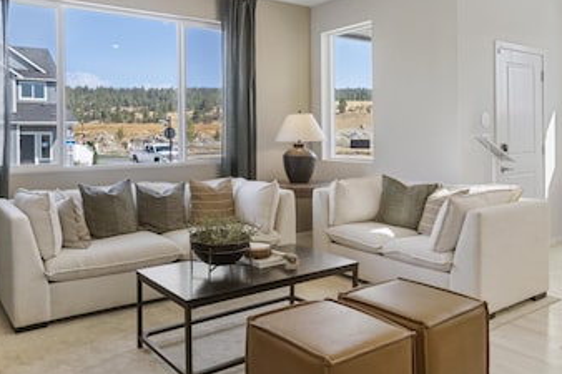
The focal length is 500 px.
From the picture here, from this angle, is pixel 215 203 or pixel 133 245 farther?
pixel 215 203

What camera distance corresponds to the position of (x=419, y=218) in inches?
161

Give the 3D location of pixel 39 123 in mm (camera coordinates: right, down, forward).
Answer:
(-2040, -528, 3980)

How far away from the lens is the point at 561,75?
570cm

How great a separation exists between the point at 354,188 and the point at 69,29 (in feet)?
9.34

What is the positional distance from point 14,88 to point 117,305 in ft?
6.30

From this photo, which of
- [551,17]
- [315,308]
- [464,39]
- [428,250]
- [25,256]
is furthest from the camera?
[551,17]

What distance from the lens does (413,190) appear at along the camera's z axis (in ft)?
13.7

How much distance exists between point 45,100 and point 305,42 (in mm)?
3036

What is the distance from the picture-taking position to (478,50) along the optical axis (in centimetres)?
458

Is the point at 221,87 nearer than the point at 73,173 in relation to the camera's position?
No

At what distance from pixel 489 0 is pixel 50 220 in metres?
4.20

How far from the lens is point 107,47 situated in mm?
4320

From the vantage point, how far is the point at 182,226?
406cm

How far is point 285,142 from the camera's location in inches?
213

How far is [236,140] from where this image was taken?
16.8 ft

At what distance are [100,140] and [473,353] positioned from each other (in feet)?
11.0

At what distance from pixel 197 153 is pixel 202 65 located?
91cm

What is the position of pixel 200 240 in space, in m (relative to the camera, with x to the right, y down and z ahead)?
(-0.45, 0.28, 2.74)

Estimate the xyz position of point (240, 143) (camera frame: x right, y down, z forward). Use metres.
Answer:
(-0.43, -0.46, 5.12)

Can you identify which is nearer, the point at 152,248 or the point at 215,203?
the point at 152,248

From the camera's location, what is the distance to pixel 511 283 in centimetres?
363

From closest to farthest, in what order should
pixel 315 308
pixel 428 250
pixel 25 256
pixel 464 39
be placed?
1. pixel 315 308
2. pixel 25 256
3. pixel 428 250
4. pixel 464 39
